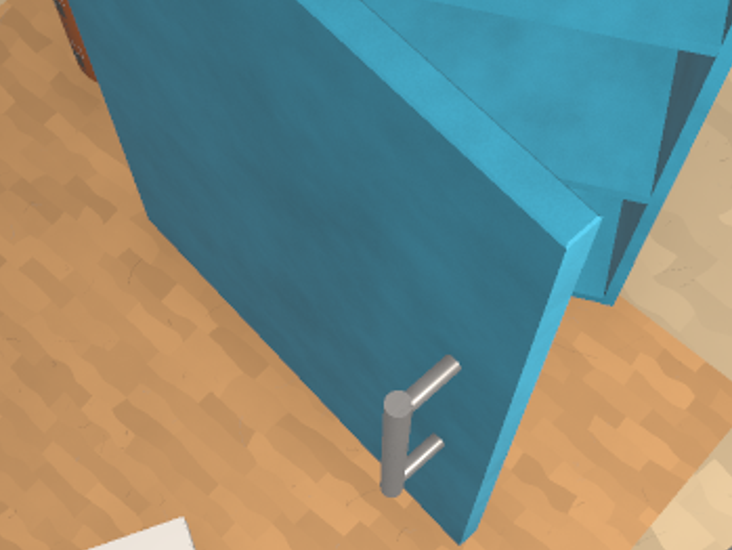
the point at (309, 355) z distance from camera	68.7 centimeters
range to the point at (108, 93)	64.7 centimeters
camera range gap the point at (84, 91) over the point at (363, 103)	45.5 centimeters
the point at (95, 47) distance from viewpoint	60.2 centimeters
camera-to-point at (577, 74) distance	67.5 centimeters
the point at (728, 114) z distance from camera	83.3 centimeters
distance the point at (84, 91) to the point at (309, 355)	27.5 centimeters
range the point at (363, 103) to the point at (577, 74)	31.8 centimeters
